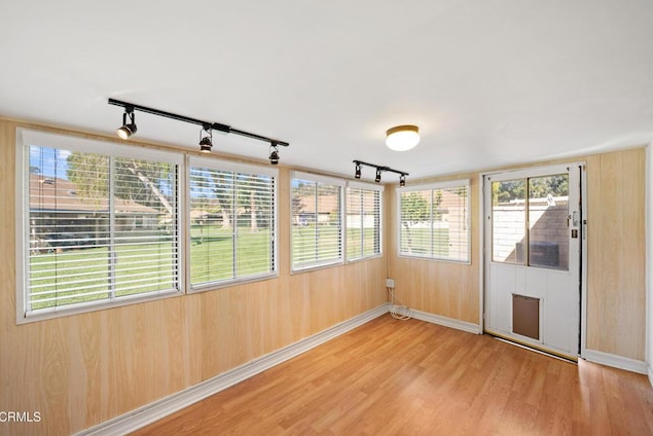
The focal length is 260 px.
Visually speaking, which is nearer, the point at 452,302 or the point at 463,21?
the point at 463,21

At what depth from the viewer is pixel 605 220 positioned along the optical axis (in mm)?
2742

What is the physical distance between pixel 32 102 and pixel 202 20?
1.38 meters

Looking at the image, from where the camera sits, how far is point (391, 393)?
2.45 meters

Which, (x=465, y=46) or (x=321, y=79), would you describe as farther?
(x=321, y=79)

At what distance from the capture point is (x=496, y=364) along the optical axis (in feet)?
9.49

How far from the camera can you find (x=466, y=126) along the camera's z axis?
1.94 m

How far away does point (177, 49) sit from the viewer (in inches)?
41.1

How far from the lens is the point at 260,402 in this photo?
92.3 inches

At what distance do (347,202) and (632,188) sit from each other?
9.97 feet

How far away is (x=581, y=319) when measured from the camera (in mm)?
2865

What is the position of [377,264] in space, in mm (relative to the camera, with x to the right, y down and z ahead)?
(866, 793, 4462)

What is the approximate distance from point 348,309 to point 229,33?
3.63 m

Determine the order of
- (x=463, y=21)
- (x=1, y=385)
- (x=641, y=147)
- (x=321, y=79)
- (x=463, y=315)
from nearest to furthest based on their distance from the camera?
(x=463, y=21)
(x=321, y=79)
(x=1, y=385)
(x=641, y=147)
(x=463, y=315)

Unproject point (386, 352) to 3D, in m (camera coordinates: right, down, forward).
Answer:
(0.72, 1.64, 3.22)

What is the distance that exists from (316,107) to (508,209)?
3.05 m

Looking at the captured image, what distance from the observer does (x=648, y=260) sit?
2.50 meters

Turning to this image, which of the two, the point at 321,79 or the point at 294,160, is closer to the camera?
the point at 321,79

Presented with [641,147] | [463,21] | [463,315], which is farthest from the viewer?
[463,315]

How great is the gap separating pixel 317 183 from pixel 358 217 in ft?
3.28

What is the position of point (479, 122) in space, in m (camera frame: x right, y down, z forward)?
(1.08, -0.67, 1.86)

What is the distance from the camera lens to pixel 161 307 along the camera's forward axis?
2.25 m

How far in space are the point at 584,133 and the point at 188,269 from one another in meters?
3.54
